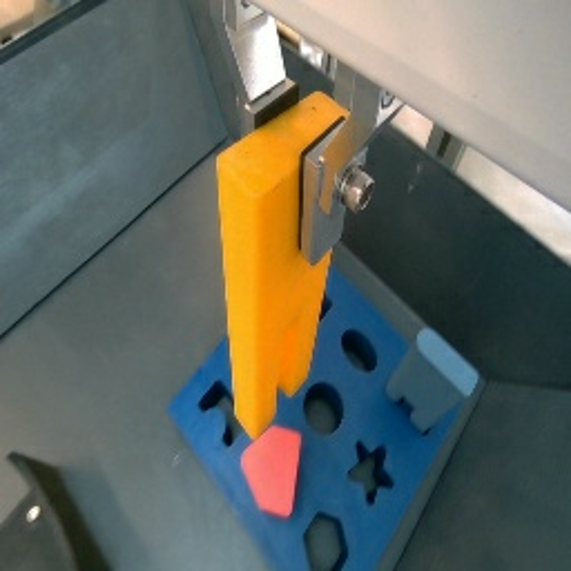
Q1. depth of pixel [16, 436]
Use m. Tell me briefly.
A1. 0.411 m or so.

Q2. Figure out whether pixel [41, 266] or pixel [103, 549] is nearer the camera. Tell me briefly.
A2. The closer one is pixel [103, 549].

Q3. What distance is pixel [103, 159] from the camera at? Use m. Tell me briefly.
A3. That's 0.497 m.

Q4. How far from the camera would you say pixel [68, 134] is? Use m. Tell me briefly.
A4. Pixel [68, 134] sits about 0.473 m away.

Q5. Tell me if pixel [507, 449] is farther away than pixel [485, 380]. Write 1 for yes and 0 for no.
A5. 0

